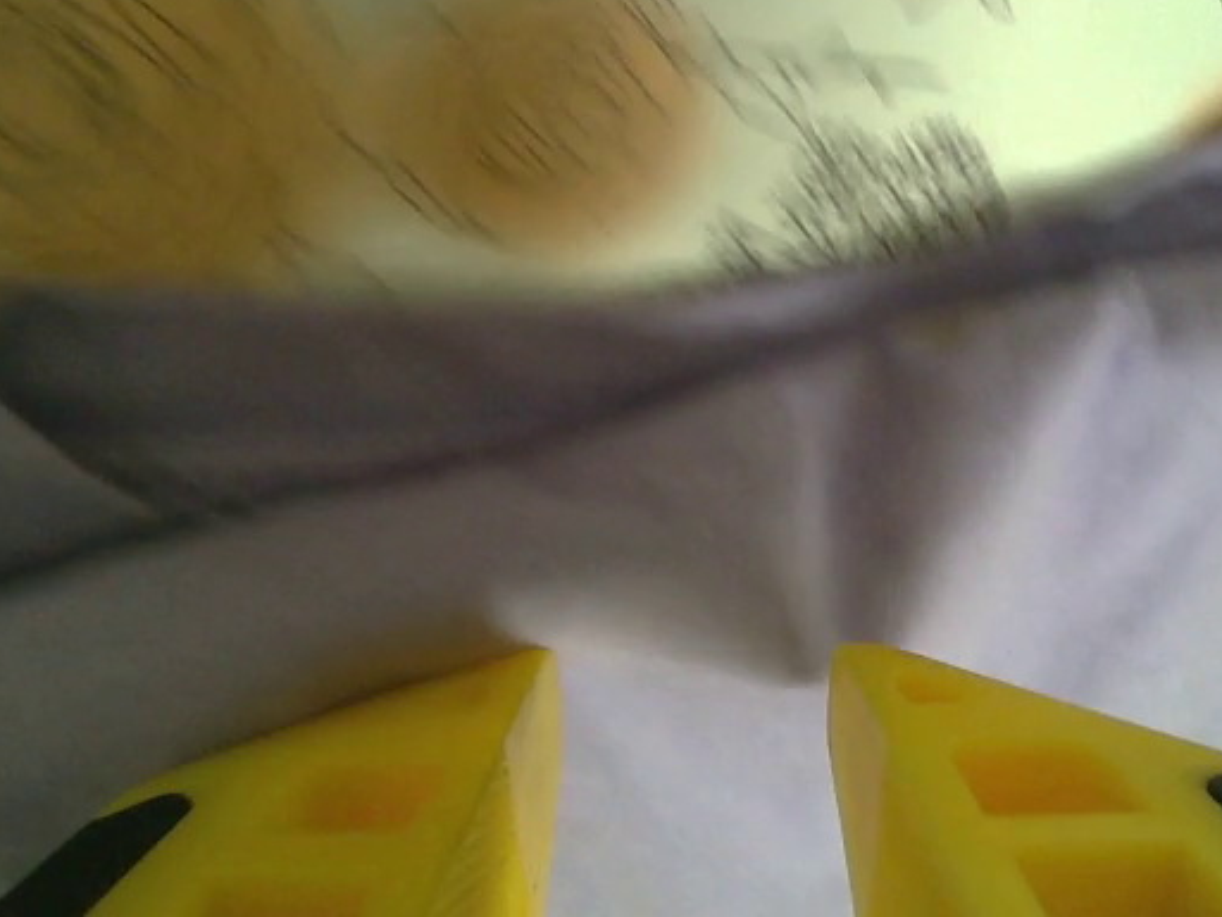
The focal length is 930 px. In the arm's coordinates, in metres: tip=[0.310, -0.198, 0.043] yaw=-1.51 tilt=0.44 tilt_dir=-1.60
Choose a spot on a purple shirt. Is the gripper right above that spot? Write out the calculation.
Purple shirt: at (863, 465)
Spot straight below the gripper: (654, 615)
Offset right in the picture ≈ 0.030 m
Offset up in the picture ≈ 0.008 m
Picture right, in the arm's axes = (cos(yaw), sin(yaw)) = (cos(-1.51), sin(-1.51)) = (0.061, -0.998)
Picture up, in the arm's axes = (-sin(yaw), cos(yaw)) = (0.998, 0.061)
Move = offset right × picture right + offset up × picture up = 0.030 × (0.061, -0.998) + 0.008 × (0.998, 0.061) = (0.010, -0.029) m
Goal = tip + move = (0.310, -0.198) + (0.010, -0.029) = (0.320, -0.227) m
Length of the move = √(0.010² + (-0.029)²) = 0.031 m
Lined up (within 0.02 m)? 0.031 ≥ 0.02, so no
